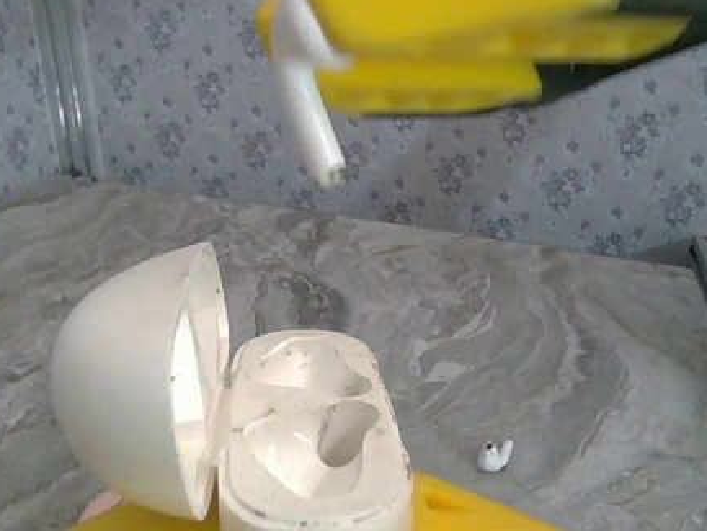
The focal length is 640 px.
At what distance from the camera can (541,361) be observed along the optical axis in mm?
490

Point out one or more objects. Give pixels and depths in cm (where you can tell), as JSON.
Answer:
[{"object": "tiny white stemmed plastic earbud", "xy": [306, 108]}, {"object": "open white oval charging case", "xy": [302, 455], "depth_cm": 6.0}]

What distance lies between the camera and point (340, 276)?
0.577 metres

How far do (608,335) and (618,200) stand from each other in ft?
0.644

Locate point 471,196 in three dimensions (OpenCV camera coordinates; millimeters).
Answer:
(124, -73, 700)

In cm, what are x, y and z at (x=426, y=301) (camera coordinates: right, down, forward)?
(6.1, 3.1, 55.2)

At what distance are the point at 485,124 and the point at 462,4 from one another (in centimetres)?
61.2

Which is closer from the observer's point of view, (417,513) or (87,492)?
(417,513)

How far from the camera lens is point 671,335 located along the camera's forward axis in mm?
535

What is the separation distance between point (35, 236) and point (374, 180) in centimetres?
36.0

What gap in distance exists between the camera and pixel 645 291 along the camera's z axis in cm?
59.2

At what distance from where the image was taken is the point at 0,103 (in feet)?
2.180

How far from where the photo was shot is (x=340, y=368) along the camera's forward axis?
0.224ft

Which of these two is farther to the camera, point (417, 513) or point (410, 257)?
point (410, 257)

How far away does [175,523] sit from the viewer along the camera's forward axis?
0.064 meters

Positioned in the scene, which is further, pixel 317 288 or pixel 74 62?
pixel 74 62

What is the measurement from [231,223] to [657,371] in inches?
15.89

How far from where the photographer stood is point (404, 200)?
71.9 centimetres
